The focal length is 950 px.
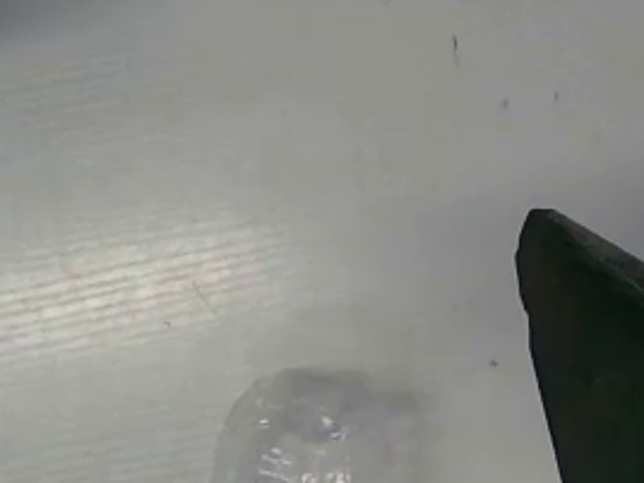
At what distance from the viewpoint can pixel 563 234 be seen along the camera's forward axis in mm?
132

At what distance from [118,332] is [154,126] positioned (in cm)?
8.5

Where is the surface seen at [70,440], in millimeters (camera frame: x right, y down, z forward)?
(-101, 79, 390)

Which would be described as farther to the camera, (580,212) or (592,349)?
(580,212)

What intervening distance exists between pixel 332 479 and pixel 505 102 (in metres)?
0.160

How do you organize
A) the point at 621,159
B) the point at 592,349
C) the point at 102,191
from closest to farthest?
the point at 592,349, the point at 621,159, the point at 102,191

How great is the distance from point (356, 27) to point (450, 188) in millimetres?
74

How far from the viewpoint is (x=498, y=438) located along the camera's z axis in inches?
14.57

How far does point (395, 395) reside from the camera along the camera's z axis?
0.374 m

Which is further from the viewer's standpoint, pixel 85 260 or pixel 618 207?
pixel 85 260

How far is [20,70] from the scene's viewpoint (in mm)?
390

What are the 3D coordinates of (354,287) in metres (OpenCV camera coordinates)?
(0.012, 0.017, 0.376)

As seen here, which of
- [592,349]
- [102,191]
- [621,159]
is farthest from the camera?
[102,191]

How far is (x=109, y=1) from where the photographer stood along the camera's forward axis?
386 mm

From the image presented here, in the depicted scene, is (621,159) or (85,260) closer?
(621,159)

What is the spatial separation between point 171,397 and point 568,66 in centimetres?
20.3

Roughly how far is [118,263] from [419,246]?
0.121m

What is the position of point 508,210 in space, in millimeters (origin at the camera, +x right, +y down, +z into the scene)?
(71, -13, 368)

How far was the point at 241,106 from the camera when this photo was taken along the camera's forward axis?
380mm

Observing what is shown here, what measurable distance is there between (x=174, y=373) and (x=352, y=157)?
0.111 m

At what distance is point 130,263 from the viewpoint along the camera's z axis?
386 millimetres

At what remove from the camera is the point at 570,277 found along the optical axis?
12.7 centimetres

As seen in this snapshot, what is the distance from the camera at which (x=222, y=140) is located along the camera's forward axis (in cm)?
38.1
